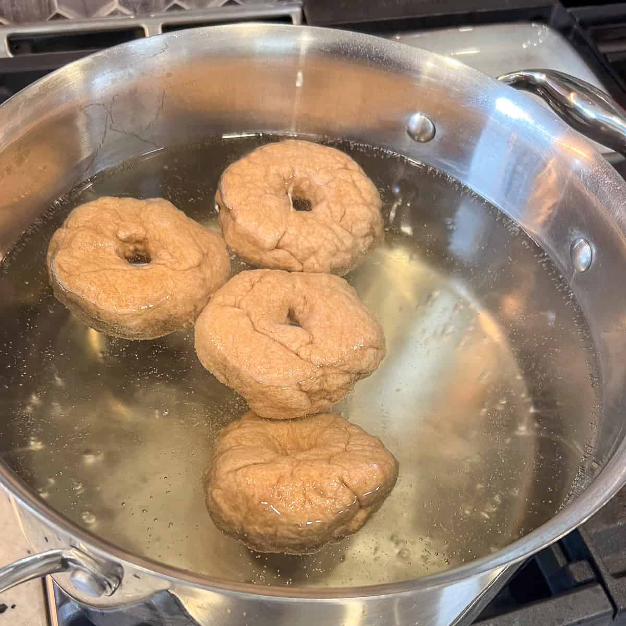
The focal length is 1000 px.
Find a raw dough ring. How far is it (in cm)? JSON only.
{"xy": [297, 482], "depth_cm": 50.5}
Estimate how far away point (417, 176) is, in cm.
66.7
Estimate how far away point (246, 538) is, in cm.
50.9
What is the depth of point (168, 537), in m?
0.512
